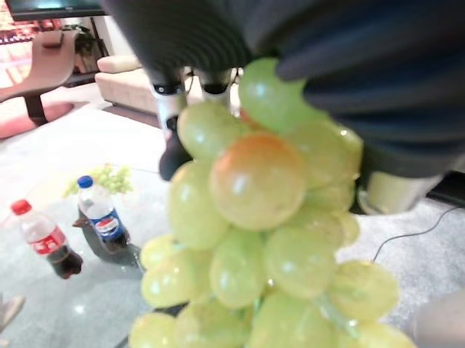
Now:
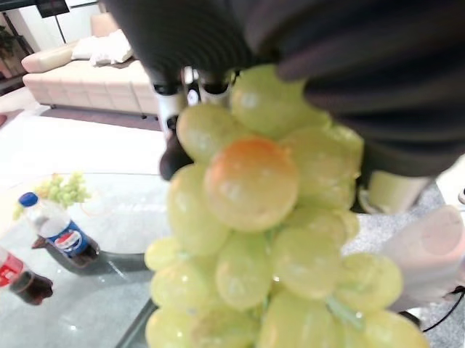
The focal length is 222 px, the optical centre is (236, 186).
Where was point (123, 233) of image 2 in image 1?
[152, 230]
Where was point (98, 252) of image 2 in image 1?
[128, 243]
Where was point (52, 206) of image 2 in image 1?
[101, 192]
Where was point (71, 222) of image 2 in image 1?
[114, 209]
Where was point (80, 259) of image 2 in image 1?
[111, 245]
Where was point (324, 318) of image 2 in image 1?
moved
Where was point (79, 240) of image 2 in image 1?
[116, 227]
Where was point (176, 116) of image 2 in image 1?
on the gripper
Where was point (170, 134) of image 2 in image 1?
on the gripper
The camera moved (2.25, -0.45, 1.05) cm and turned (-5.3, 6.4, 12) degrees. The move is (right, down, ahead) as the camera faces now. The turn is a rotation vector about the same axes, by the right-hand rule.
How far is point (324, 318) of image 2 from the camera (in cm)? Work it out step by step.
In image 1: it moved, so can't triangulate
Depth by eye ≈ 7.2 cm
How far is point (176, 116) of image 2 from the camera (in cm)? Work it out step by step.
In image 1: it moves with the camera, so can't triangulate
Depth by eye ≈ 12.3 cm
